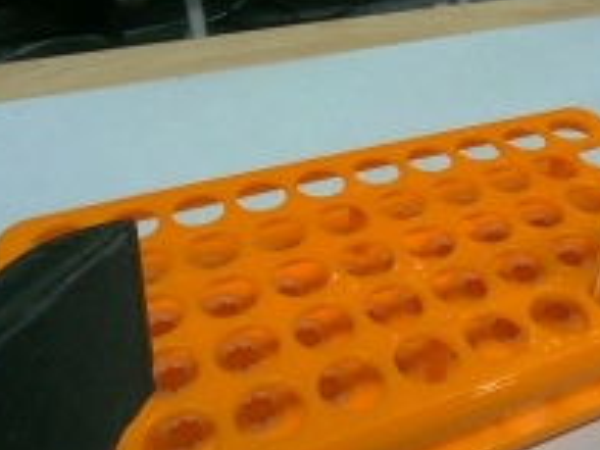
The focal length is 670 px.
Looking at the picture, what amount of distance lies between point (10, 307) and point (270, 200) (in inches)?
8.10

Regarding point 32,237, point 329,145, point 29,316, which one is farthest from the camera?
point 329,145

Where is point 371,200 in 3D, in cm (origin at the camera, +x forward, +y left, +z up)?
(24.1, -2.7, 0.9)

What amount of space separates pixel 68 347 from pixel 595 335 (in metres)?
0.158

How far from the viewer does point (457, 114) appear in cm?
37.8

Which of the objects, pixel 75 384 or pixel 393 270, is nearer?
pixel 75 384

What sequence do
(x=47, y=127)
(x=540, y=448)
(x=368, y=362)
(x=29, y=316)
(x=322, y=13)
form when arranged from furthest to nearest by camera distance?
(x=322, y=13), (x=47, y=127), (x=540, y=448), (x=368, y=362), (x=29, y=316)

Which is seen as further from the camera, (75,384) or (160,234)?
(160,234)

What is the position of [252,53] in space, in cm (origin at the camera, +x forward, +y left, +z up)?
(49.4, 3.2, 12.4)

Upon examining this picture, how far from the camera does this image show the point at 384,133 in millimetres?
368

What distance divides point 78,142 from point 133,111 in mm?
38

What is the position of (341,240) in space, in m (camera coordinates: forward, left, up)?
(0.225, -0.015, -0.005)

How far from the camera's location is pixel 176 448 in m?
0.176

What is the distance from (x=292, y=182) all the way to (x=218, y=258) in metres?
0.044

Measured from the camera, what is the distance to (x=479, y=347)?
0.624 ft

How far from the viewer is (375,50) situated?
0.446m

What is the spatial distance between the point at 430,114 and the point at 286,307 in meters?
0.213

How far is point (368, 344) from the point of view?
0.619ft

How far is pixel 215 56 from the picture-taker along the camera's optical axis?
0.492m

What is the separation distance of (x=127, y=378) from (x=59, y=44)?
6.462ft

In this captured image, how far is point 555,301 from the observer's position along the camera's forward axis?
200mm

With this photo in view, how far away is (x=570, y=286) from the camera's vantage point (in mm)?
201
